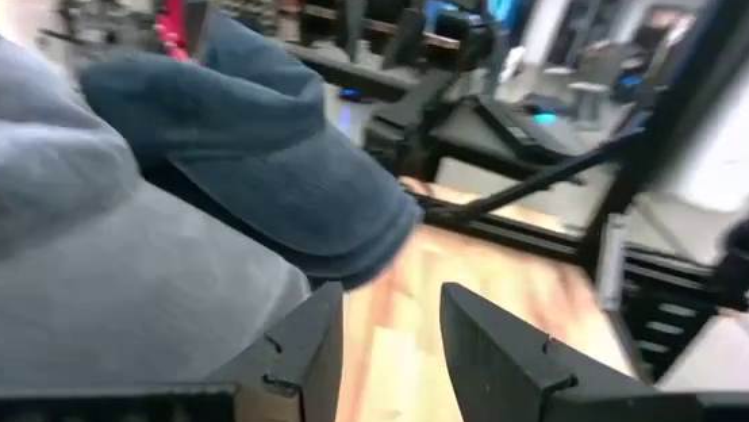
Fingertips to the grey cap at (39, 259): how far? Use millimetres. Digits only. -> 126
